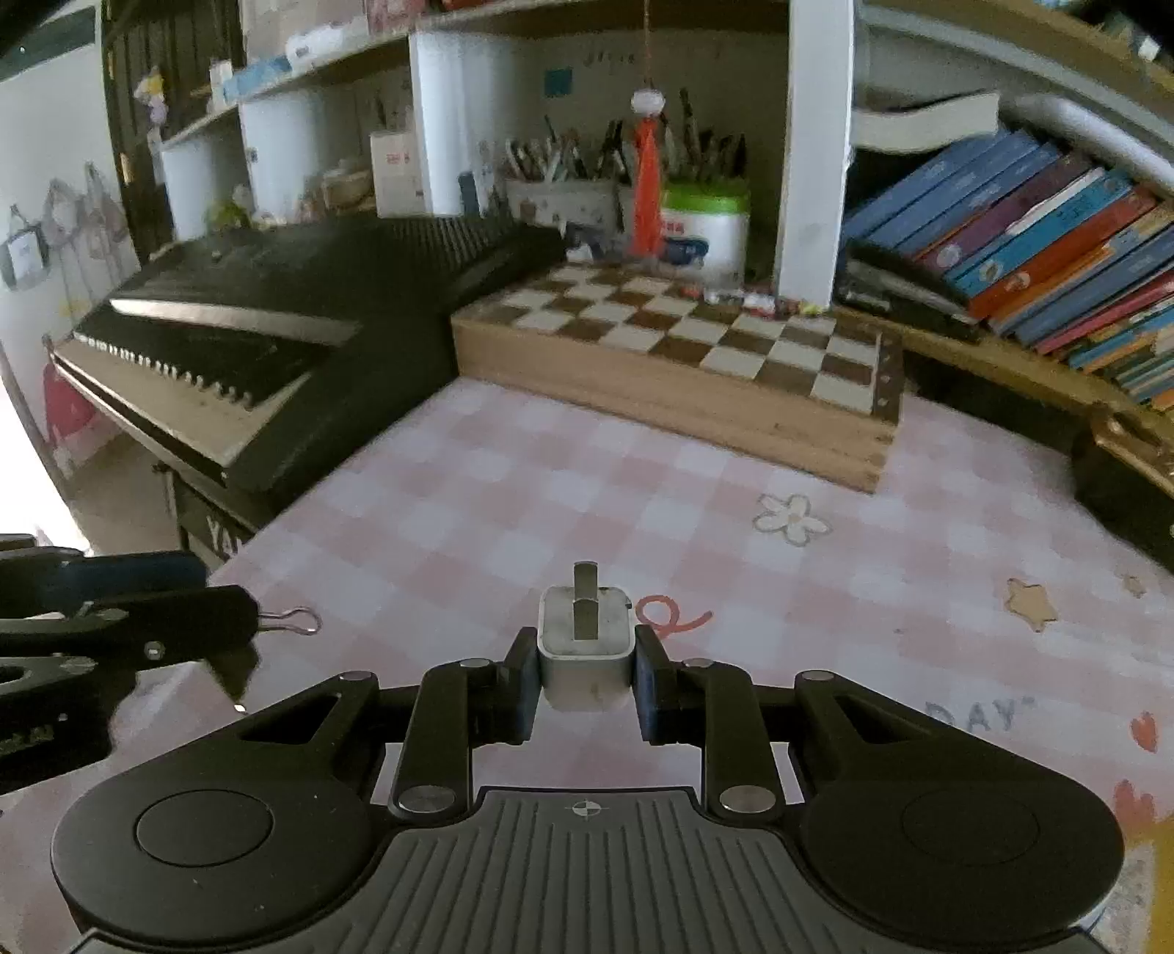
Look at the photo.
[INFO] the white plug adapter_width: 2 centimetres
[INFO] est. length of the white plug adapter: 3 centimetres
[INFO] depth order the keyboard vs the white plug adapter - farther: The keyboard
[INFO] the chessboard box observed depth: 29 centimetres
